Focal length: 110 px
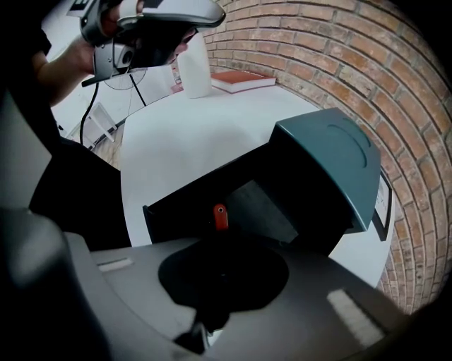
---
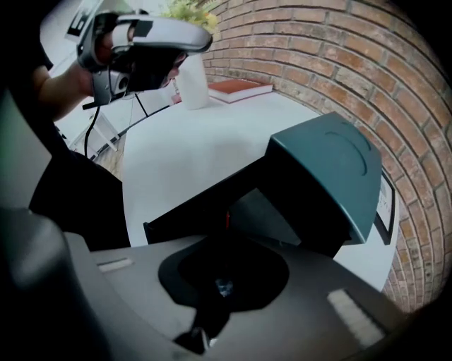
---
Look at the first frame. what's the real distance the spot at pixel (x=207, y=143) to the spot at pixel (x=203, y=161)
About 3.9 centimetres apart.
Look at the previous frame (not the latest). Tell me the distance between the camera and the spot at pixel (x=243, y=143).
Around 18.4 centimetres.
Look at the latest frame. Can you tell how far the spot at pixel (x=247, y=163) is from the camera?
I'd estimate 17.9 centimetres.
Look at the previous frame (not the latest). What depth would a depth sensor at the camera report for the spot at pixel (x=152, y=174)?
Maybe 16.0 centimetres.
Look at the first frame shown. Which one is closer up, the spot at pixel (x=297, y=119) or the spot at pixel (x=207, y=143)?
The nearer one is the spot at pixel (x=297, y=119).
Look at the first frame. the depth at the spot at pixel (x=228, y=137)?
It's about 19.3 centimetres away.
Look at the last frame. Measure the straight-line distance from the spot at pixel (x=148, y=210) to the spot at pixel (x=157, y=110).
My estimate is 284.2 centimetres.
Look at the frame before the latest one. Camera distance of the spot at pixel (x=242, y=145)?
About 18.2 centimetres.
